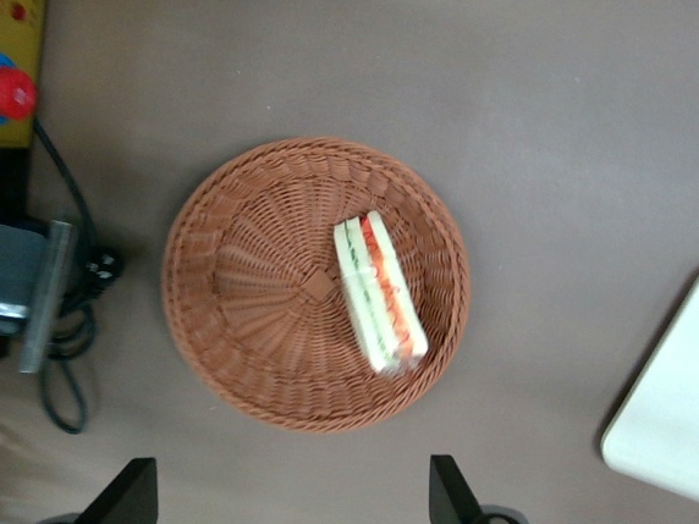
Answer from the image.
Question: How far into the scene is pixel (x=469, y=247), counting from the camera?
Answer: 49.1 cm

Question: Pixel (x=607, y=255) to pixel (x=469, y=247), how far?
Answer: 14.7 cm

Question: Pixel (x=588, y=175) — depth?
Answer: 47.3 cm

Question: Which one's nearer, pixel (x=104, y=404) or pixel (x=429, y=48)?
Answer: pixel (x=429, y=48)

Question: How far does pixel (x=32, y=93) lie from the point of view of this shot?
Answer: 40.9 cm

